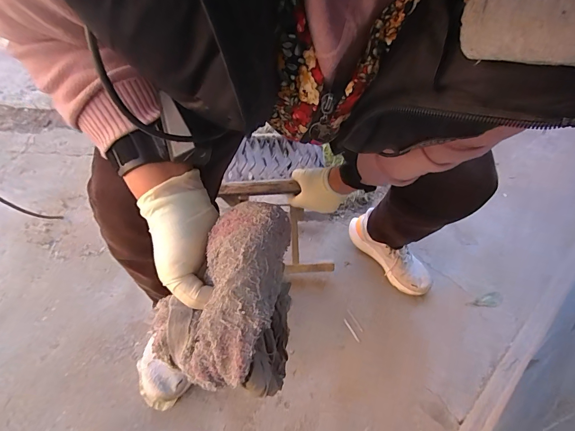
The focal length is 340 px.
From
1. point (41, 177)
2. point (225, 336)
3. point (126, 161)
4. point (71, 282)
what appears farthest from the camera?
point (41, 177)

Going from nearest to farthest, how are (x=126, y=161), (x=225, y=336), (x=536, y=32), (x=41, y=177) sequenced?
(x=536, y=32), (x=225, y=336), (x=126, y=161), (x=41, y=177)

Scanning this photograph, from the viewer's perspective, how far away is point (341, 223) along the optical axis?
1.012 m

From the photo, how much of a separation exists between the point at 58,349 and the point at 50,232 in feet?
1.148

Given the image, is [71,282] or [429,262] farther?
[429,262]

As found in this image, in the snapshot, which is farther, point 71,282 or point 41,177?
point 41,177

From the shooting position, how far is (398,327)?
789 millimetres

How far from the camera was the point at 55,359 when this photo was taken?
714 mm

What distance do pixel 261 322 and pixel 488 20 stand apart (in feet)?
0.767

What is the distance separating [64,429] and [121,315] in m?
0.217

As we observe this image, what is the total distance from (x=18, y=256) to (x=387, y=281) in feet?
2.966

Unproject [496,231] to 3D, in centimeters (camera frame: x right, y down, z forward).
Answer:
(66.2, 5.1, 101.7)

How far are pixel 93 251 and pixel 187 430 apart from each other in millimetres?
499

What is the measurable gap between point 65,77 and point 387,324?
2.449ft

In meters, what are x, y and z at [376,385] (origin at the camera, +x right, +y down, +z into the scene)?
(0.180, 0.343, 0.673)

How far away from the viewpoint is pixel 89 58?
1.010ft

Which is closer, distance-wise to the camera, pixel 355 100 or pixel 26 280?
pixel 355 100

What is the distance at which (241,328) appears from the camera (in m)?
0.261

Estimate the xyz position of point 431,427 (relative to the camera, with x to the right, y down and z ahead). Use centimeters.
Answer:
(26.7, 39.2, 60.5)

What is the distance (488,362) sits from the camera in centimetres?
70.5

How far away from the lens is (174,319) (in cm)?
29.4

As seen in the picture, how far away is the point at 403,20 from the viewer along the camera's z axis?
20.1cm

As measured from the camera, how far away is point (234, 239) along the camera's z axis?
29.3 cm
